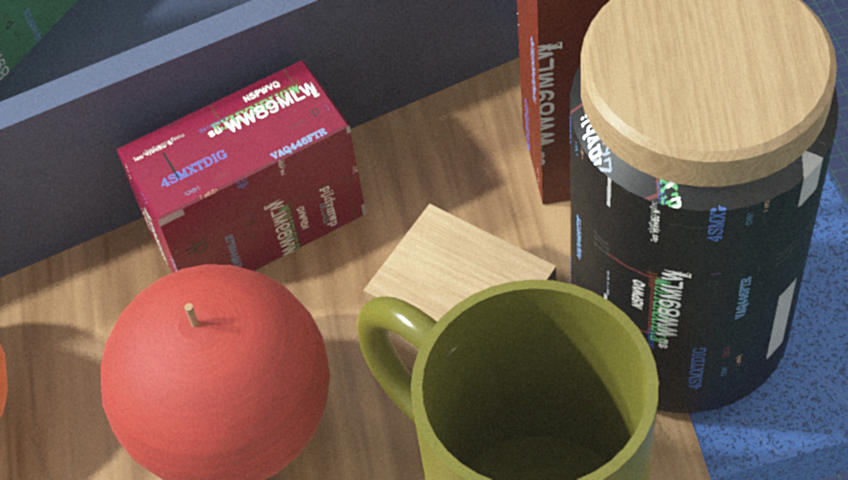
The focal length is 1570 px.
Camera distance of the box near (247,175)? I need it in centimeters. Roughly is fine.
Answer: 53 centimetres
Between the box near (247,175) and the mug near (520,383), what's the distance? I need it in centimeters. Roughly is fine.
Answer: 12 centimetres
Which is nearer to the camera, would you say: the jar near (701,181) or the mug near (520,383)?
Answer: the jar
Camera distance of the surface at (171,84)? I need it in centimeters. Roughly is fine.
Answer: 54 centimetres
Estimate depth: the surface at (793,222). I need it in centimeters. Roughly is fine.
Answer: 44 centimetres
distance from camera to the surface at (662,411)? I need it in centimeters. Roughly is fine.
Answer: 53 centimetres
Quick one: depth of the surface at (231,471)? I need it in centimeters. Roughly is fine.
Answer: 48 centimetres
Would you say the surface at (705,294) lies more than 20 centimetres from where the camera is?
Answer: yes
